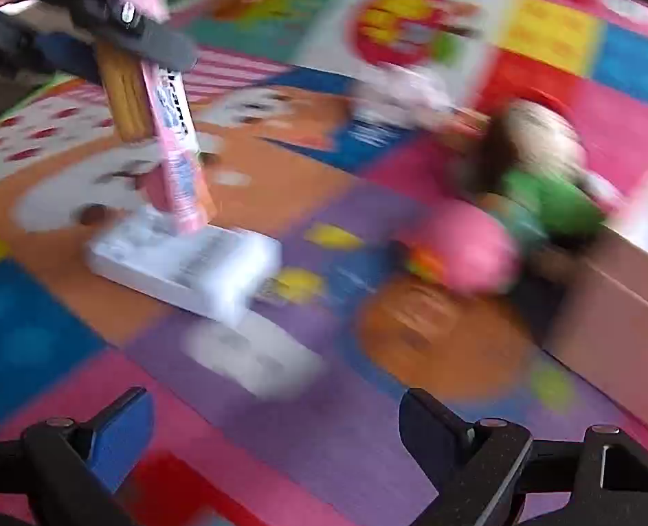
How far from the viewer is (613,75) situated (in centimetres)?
43.2

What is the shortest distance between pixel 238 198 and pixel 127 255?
89 mm

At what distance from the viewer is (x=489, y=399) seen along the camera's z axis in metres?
0.195

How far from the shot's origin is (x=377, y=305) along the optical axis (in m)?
0.235

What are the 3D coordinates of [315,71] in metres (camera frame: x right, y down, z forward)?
(-0.007, -0.207, 0.528)

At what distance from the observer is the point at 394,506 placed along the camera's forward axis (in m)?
0.156

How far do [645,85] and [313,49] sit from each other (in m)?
0.363

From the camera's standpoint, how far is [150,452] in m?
0.162

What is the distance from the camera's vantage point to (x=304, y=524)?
148mm

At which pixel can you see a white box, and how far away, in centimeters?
[185,265], 21.8 centimeters

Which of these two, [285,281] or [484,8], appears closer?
[285,281]

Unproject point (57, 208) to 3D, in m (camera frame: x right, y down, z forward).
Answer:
(-0.158, -0.034, 0.275)

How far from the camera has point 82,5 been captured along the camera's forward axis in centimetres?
15.4

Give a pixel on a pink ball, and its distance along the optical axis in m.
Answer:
(466,250), 0.232 m

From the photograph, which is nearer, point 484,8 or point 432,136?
point 432,136

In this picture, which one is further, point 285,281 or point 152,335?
point 285,281

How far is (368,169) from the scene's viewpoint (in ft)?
1.115

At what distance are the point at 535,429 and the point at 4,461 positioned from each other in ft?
0.597

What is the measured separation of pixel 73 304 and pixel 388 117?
0.945 feet
